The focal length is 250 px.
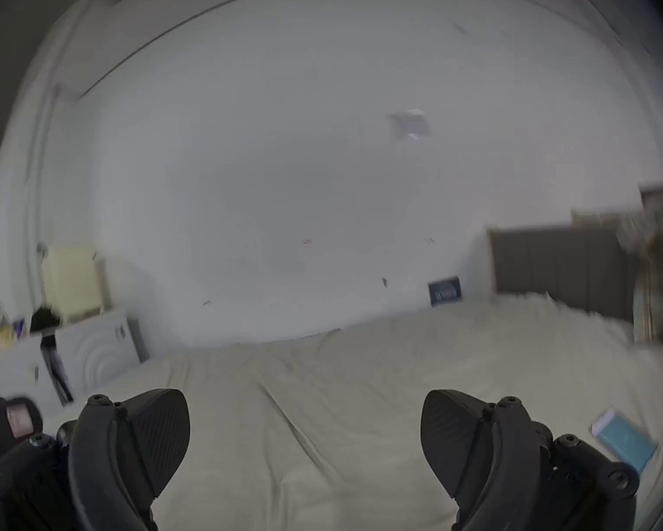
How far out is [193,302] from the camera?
1.283m

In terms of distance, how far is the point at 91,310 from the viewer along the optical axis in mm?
1088

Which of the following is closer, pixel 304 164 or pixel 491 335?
pixel 491 335

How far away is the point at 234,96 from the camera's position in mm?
1195

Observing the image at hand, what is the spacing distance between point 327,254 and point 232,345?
0.731 m

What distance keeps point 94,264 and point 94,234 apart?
23.7 cm

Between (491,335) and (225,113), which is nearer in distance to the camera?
(491,335)

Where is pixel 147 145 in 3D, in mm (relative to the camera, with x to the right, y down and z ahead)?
(-1217, -837, 1240)

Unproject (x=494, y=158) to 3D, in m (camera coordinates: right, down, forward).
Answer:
(0.931, -0.601, 1.140)

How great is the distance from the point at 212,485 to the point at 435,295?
1.205 meters

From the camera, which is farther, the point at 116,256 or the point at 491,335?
the point at 116,256

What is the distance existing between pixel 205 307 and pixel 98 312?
0.853 m

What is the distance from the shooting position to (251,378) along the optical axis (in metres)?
0.797

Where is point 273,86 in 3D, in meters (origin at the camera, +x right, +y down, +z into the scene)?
(-0.307, -1.044, 1.179)

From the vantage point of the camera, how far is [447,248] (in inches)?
47.02

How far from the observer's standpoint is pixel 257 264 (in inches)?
49.16

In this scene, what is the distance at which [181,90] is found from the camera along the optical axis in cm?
121.0

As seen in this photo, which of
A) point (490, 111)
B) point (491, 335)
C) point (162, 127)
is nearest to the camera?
point (491, 335)

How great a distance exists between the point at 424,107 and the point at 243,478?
1.661 meters

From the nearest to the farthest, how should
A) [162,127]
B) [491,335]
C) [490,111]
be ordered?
1. [491,335]
2. [490,111]
3. [162,127]

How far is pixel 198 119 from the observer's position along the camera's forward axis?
1.216 m

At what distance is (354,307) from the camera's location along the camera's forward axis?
1231 millimetres

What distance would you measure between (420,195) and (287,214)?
0.685 metres
